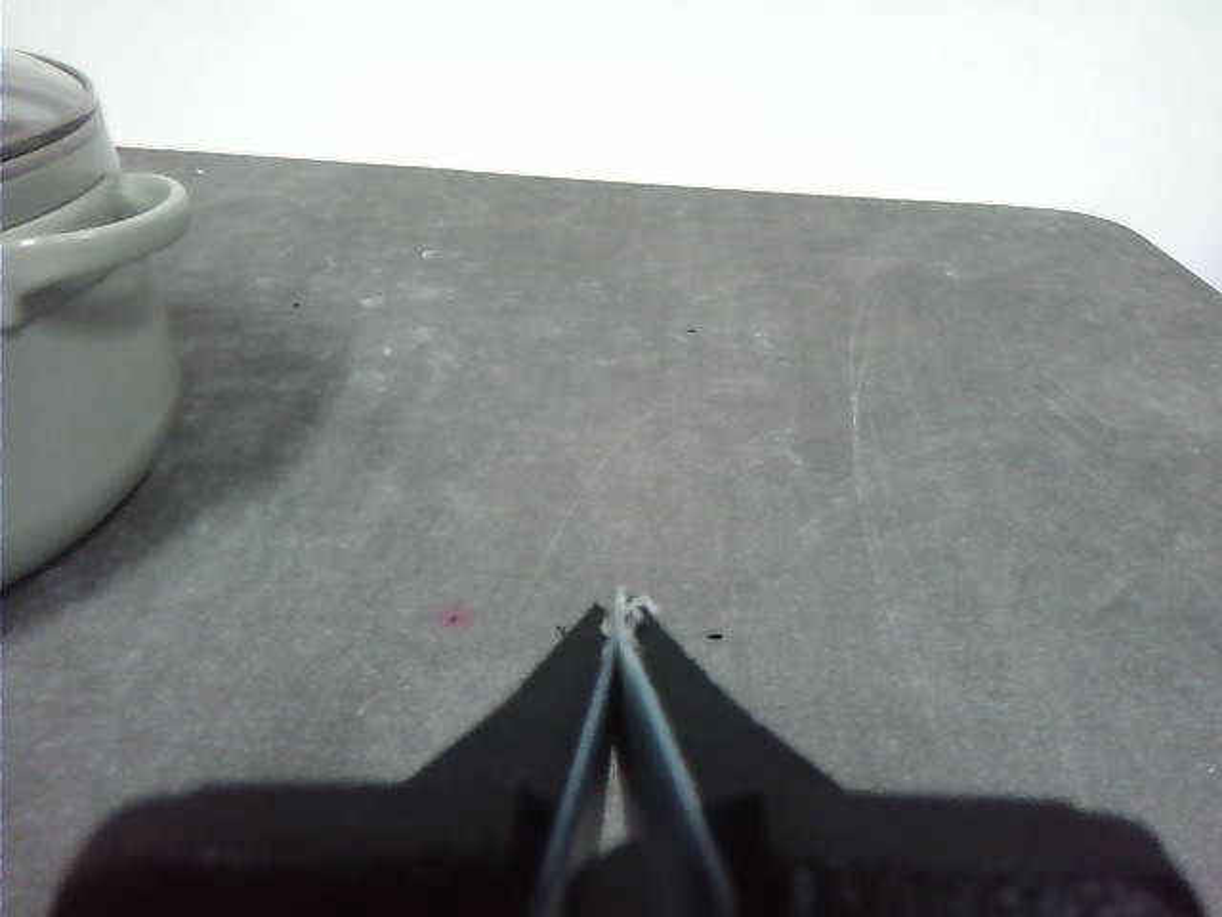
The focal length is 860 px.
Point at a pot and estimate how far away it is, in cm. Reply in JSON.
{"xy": [67, 344], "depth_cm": 26.0}
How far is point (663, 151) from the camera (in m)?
0.702
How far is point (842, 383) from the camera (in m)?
0.451
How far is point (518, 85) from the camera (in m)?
0.681
